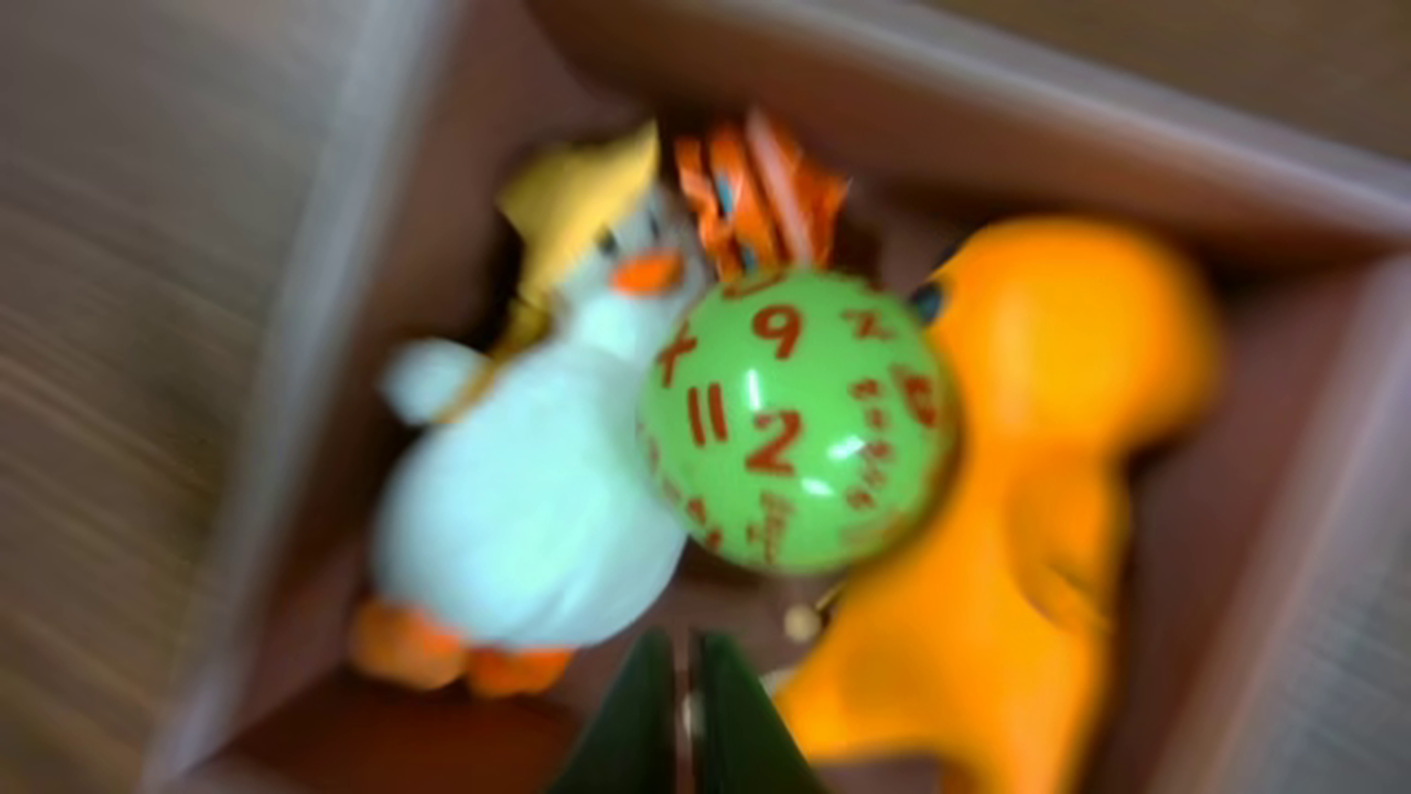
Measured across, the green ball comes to 5.9 centimetres.
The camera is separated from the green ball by 12.6 centimetres.
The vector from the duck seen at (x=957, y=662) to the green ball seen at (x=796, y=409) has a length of 6.5 centimetres.
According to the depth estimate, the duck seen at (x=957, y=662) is 14.4 centimetres from the camera.
